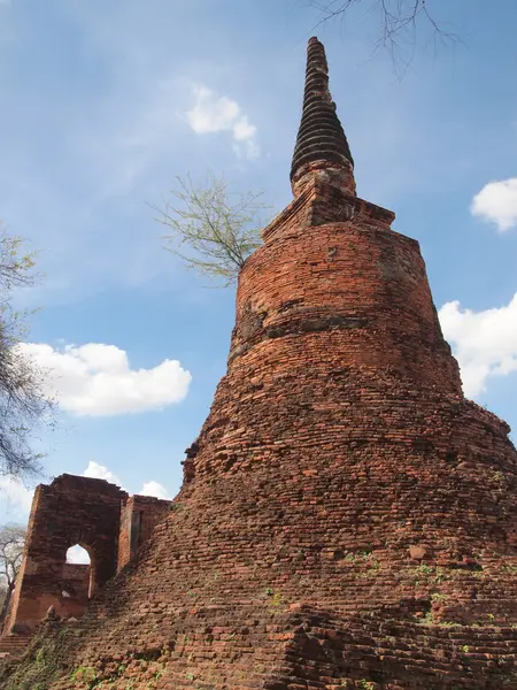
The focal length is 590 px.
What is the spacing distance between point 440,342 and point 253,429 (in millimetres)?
3938

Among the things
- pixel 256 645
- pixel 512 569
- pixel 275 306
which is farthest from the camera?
pixel 275 306

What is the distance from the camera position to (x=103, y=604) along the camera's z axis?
7.93m

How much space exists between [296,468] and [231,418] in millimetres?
1756

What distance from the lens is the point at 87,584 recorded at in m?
18.2

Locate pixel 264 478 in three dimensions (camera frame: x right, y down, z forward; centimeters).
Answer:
(8, 177, 772)

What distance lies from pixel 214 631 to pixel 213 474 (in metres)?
2.90

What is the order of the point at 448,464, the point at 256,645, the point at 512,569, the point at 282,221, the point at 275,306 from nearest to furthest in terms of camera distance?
the point at 256,645
the point at 512,569
the point at 448,464
the point at 275,306
the point at 282,221

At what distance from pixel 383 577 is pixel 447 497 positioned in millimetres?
1526

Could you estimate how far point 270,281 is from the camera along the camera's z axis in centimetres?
1070

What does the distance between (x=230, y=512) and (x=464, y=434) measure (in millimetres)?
3498

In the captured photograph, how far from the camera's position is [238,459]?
8.34m

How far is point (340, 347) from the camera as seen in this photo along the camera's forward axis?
9180 mm

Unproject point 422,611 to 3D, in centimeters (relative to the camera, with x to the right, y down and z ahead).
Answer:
(165, 268, 590)

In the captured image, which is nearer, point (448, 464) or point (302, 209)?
point (448, 464)

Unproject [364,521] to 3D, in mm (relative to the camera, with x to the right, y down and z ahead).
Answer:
(1261, 2092, 6941)

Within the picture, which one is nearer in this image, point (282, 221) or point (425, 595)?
point (425, 595)

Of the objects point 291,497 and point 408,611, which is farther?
point 291,497

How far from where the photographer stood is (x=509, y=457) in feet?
28.5

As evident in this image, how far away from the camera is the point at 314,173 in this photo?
1325 centimetres

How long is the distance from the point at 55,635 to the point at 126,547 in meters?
6.96

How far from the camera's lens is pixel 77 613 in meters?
15.6

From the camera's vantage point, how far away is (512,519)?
733cm
